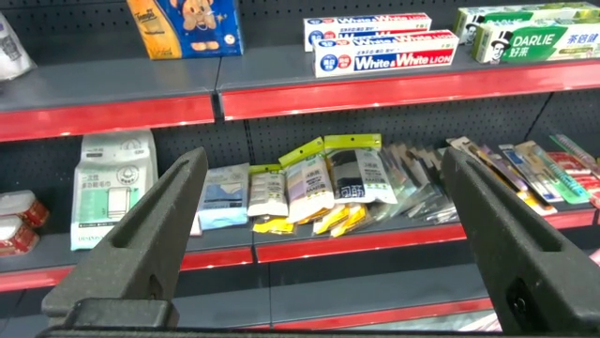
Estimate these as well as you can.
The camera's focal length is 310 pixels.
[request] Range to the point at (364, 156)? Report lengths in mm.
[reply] About 788 millimeters
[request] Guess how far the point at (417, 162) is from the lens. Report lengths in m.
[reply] About 0.840 meters
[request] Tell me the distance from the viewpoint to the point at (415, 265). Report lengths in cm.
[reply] About 104.9 centimeters
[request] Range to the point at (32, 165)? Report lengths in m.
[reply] About 0.854 meters
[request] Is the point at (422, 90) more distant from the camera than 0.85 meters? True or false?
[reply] False
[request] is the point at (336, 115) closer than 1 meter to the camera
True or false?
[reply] True
